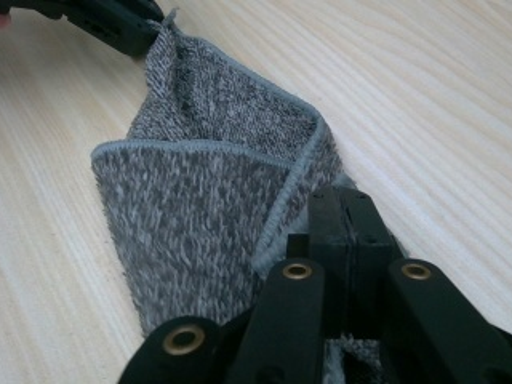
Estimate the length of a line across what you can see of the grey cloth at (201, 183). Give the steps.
Real size: about 12.6 cm
Edges: (131, 290), (268, 84)
Apparent size = sqrt((268 - 131)^2 + (290 - 84)^2) = 247 px
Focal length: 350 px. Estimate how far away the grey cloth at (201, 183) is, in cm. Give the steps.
Depth = focal length * real size / apparent size = 350 * 12.6 / 247 = 17.9 cm
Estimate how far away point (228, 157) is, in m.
0.17
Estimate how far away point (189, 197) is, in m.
0.16
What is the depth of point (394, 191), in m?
0.18
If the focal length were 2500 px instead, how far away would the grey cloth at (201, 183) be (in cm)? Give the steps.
Depth = focal length * real size / apparent size = 2500 * 12.6 / 247 = 127.5 cm
